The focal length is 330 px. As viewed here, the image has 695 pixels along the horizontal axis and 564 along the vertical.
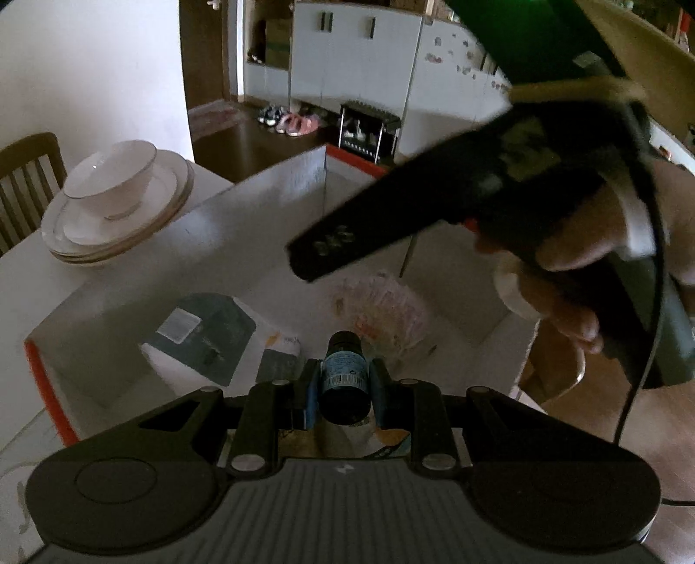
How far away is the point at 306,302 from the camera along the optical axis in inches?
11.41

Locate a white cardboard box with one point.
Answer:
[278,191]

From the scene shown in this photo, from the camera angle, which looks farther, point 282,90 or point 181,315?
point 282,90

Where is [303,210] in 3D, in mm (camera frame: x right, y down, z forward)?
(-37, -74, 295)

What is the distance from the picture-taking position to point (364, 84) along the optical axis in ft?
5.69

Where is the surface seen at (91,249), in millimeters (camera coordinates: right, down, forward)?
(-249, -41, 250)

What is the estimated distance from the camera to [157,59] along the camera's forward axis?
738mm

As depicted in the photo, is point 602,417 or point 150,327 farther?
point 602,417

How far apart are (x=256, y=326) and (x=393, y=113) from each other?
189.9 centimetres

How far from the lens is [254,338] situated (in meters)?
0.23

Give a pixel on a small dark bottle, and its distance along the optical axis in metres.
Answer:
[345, 382], 0.121 metres

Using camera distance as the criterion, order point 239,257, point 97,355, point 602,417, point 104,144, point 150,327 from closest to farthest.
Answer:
point 97,355, point 150,327, point 239,257, point 104,144, point 602,417

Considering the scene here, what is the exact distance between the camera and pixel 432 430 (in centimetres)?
7.3

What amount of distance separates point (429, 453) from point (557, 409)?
1.31 metres

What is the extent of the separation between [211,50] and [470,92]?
2197 mm

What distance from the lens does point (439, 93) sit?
1480 mm

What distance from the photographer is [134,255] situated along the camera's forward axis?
0.565ft

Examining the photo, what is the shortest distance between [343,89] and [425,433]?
2.24 metres

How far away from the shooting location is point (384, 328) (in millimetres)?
246

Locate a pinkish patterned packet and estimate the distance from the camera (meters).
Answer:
(387, 313), 0.244 meters
